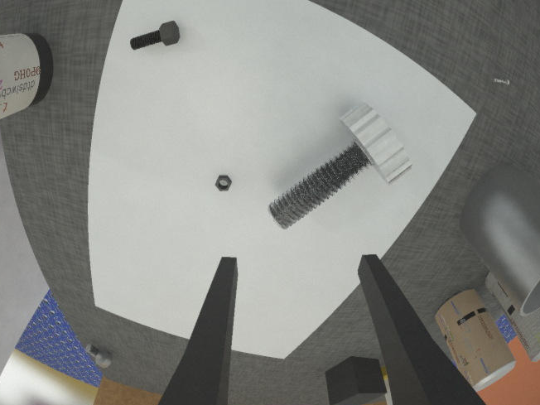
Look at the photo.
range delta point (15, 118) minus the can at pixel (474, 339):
-6 centimetres
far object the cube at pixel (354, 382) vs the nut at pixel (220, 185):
the cube
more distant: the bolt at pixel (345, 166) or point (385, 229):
point (385, 229)
